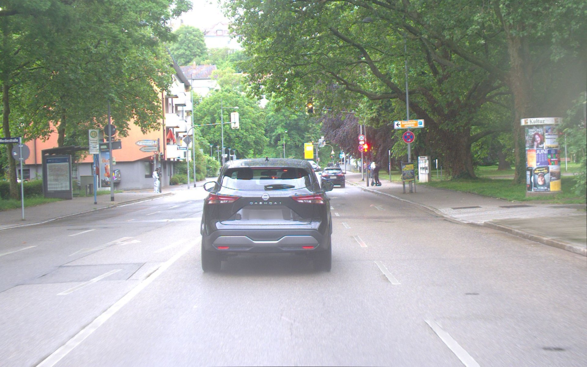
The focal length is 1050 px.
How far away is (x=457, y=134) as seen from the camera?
6237cm

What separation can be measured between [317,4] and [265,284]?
130ft

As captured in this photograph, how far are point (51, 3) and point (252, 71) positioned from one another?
1262 inches

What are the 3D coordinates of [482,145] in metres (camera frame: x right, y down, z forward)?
(13.36, -2.39, 73.08)

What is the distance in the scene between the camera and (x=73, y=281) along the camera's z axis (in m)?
14.1

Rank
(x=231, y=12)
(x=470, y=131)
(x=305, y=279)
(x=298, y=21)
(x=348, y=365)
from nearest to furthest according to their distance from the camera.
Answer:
1. (x=348, y=365)
2. (x=305, y=279)
3. (x=298, y=21)
4. (x=231, y=12)
5. (x=470, y=131)

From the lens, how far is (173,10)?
33.5m

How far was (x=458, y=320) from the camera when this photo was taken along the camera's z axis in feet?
33.7

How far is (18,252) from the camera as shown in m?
19.9

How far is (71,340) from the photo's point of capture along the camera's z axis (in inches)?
357

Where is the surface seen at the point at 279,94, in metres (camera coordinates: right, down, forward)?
(-0.75, -5.20, 64.32)

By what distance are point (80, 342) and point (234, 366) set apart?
1639mm

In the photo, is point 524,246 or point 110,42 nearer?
point 524,246

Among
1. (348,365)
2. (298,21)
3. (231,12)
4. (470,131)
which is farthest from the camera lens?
(470,131)

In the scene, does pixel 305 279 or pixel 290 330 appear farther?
pixel 305 279

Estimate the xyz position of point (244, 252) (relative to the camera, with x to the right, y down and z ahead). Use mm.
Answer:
(-616, 941, 13648)

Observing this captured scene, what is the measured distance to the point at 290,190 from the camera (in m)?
13.7

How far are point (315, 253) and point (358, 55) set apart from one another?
169 feet

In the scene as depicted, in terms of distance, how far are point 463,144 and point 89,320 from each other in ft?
176

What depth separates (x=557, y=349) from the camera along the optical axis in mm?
8715

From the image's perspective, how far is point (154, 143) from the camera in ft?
245

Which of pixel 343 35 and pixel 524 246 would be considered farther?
pixel 343 35

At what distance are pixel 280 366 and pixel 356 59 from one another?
175ft
